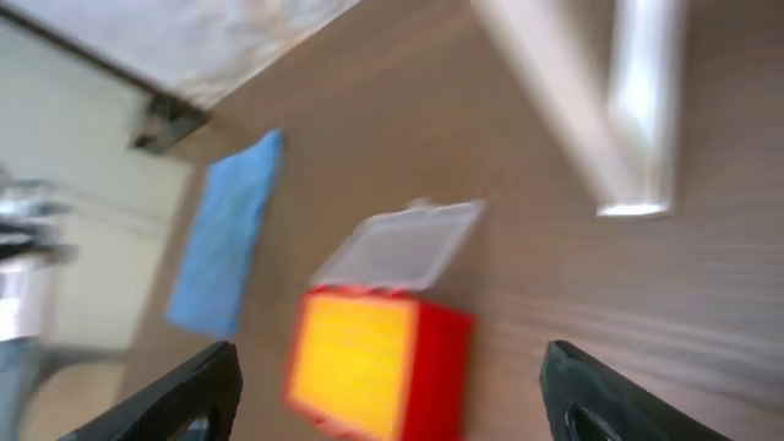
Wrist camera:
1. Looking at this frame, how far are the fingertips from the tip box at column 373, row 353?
roughly 15.7 centimeters
